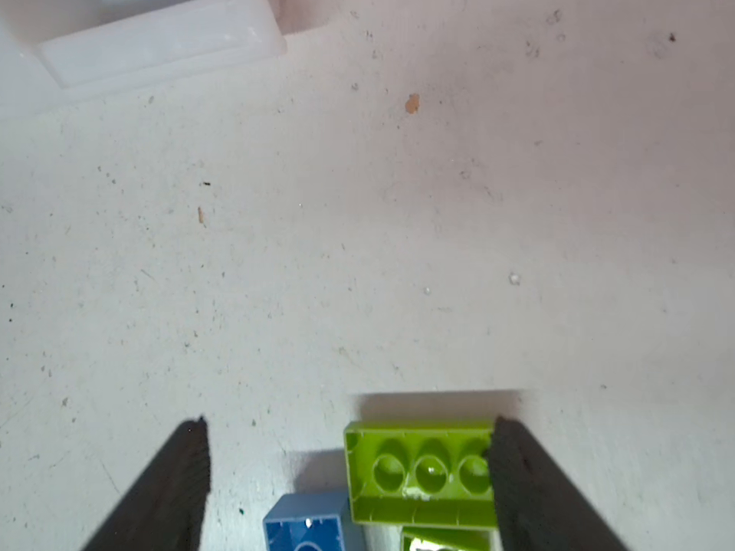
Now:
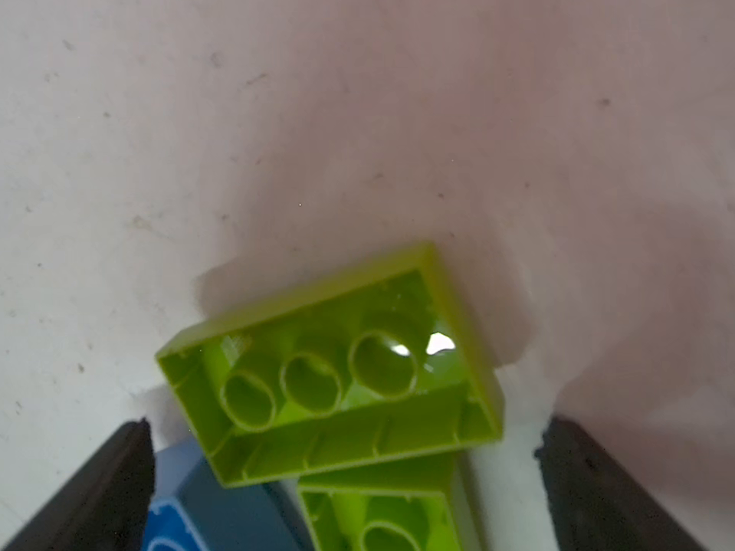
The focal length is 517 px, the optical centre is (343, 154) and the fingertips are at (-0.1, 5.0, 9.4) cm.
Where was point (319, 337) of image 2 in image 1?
[440, 451]
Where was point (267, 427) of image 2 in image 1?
[396, 494]
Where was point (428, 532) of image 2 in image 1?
out of view
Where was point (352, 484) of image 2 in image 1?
[433, 539]
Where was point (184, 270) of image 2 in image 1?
[359, 388]
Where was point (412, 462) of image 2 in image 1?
[473, 533]
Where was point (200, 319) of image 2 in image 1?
[358, 419]
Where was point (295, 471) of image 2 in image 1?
[403, 523]
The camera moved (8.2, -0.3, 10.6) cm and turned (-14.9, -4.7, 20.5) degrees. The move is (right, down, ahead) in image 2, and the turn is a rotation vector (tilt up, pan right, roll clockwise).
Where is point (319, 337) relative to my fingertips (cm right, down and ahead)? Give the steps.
Same point in image 1: (440, 451)
Lens distortion: small
Without the rotation = (440, 451) rotated by (14.9, 4.7, -20.5) degrees = (542, 246)
Shift in x = 542 - 319 = 223 px
Pixels from centre = 542 - 343 = 199 px
Depth = (focal length * move right - pixels from centre * move ahead) / shift = (517 * 8.2 - 199 * 10.6) / 223 = (4239.4 - 2109.4) / 223 = 2130 / 223 = 9.6 cm
Right of the camera: about -0.4 cm
Down from the camera: about 3.2 cm
From the fingertips = (right, down, depth) - fingertips = (-0.4, 3.2, 9.6) - (-0.1, 5.0, 9.4) = (-0.3, -1.8, 0.2) cm
Between the fingers? maybe
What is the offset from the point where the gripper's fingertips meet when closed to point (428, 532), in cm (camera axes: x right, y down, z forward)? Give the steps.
Same point in image 1: out of view, so can't triangulate
Depth: about 10.2 cm
Right of the camera: about 1.7 cm
Down from the camera: about 7.0 cm
From the fingertips = (right, down, depth) - fingertips = (1.7, 7.0, 10.2) - (-0.1, 5.0, 9.4) = (1.8, 2.0, 0.8) cm
Between the fingers? no
